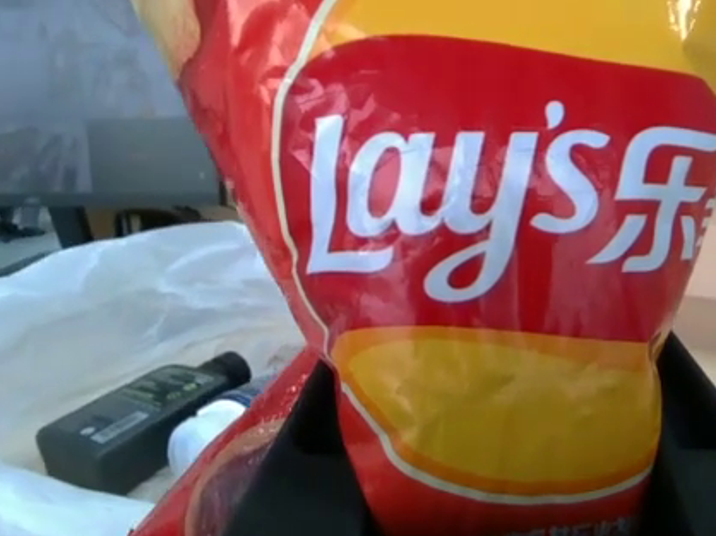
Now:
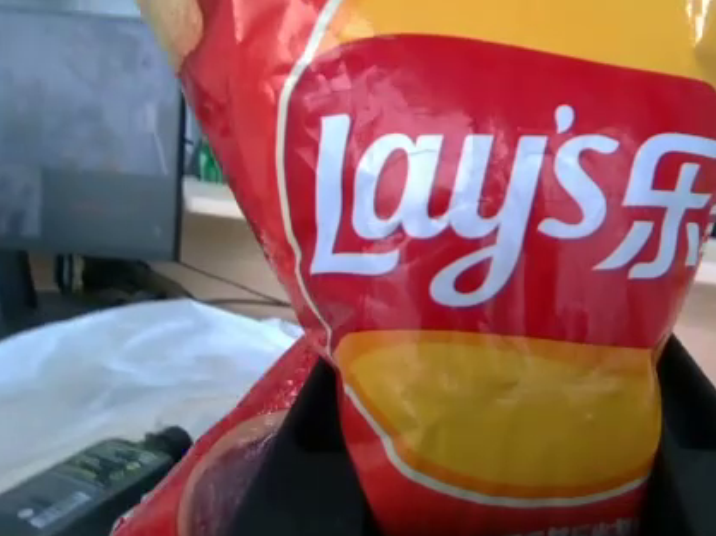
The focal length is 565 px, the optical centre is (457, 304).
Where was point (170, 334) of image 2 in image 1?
[215, 255]
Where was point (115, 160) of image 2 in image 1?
[154, 104]
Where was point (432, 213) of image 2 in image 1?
moved
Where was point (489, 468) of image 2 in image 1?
moved
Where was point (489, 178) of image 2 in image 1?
moved
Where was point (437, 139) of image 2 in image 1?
moved
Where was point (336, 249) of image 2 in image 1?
moved
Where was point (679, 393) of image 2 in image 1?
on the gripper
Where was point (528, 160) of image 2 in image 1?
moved
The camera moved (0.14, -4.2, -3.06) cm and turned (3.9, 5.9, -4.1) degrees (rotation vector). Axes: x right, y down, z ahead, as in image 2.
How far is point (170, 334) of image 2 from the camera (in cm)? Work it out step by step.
Match in image 1: (215, 255)
Lens distortion: small
Corrected for the turn = (215, 255) rotated by (-3.9, -5.9, 4.1) degrees = (147, 272)
Parallax in y = 272 - 334 = -62 px
Pixels from centre = 272 - 304 = -32 px
Depth = (focal length * move down - pixels from centre * move ahead) / parallax = (565 * (-4.2) - (-32) * (-3.06)) / (-62) = (-2373 - 97.92) / (-62) = -2470.92 / (-62) = 39.9 cm
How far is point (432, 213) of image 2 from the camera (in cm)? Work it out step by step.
Match in image 1: it moved, so can't triangulate
Estimated depth: about 6.2 cm
